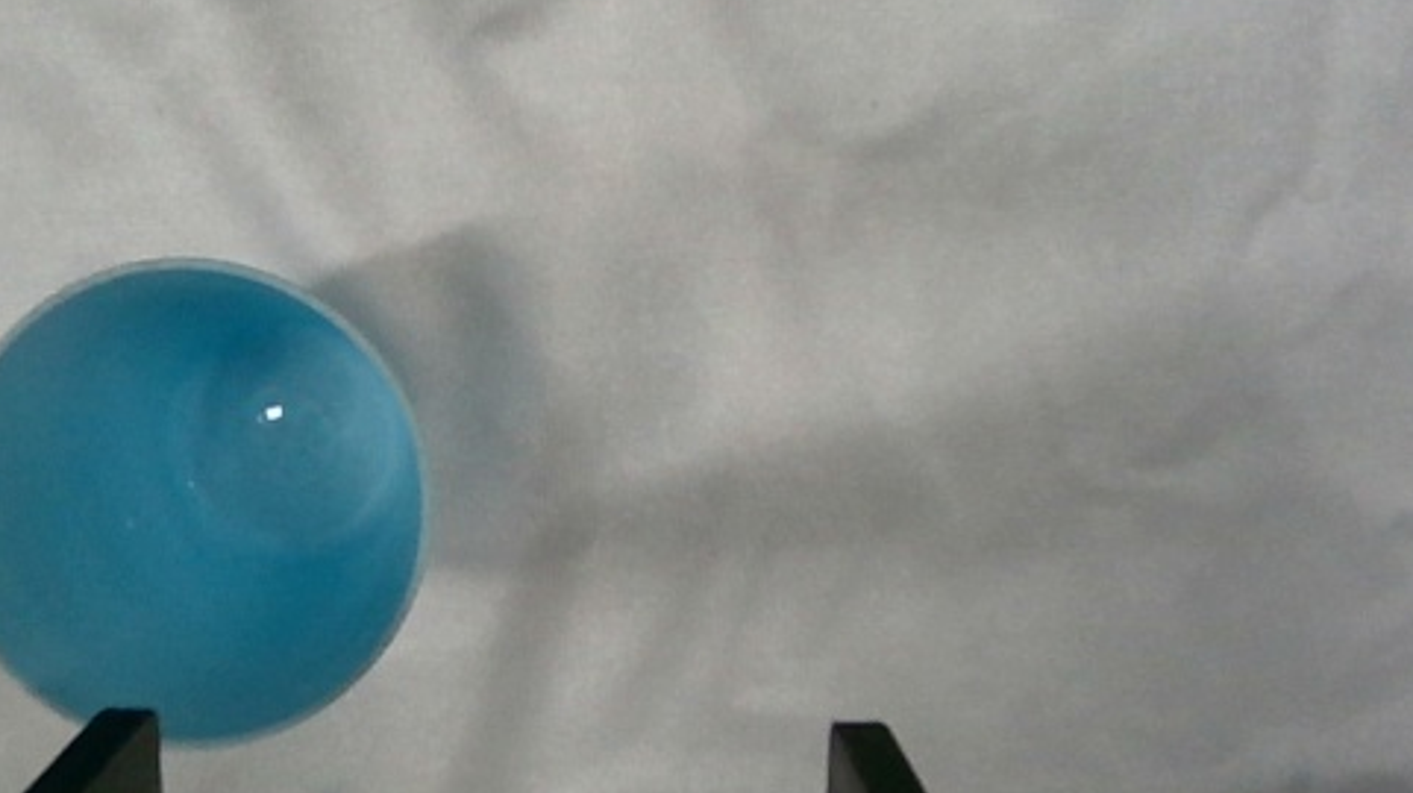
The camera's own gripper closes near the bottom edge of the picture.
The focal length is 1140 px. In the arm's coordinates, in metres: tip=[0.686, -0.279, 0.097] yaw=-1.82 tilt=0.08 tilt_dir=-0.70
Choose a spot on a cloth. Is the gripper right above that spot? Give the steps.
Cloth: at (868, 95)
Going straight down, the gripper lands at: (508, 611)
Gap right in the image: about 0.084 m
Gap up in the image: about 0.115 m
Image right, in the arm's axes = (cos(yaw), sin(yaw)) = (cos(-1.82), sin(-1.82)) = (-0.247, -0.969)
Image up, in the arm's axes = (-sin(yaw), cos(yaw)) = (0.969, -0.247)
Move = gap right * image right + gap up * image up = 0.084 * (-0.247, -0.969) + 0.115 * (0.969, -0.247) = (0.091, -0.110) m
Goal = tip + move = (0.686, -0.279) + (0.091, -0.110) = (0.777, -0.389) m
Length of the move = sqrt(0.091^2 + (-0.110)^2) = 0.143 m
Lined up (within 0.02 m)? 0.143 >= 0.02, so no
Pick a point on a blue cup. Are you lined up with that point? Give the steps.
Blue cup: at (189, 497)
Going straight down, the gripper lands at: (508, 611)
Gap right in the image: about -0.071 m
Gap up in the image: about 0.027 m
Image right, in the arm's axes = (cos(yaw), sin(yaw)) = (cos(-1.82), sin(-1.82)) = (-0.247, -0.969)
Image up, in the arm's axes = (-sin(yaw), cos(yaw)) = (0.969, -0.247)
Move = gap right * image right + gap up * image up = -0.071 * (-0.247, -0.969) + 0.027 * (0.969, -0.247) = (0.044, 0.062) m
Goal = tip + move = (0.686, -0.279) + (0.044, 0.062) = (0.730, -0.217) m
Length of the move = sqrt(0.044^2 + 0.062^2) = 0.076 m
Lined up (within 0.02 m)? 0.076 >= 0.02, so no
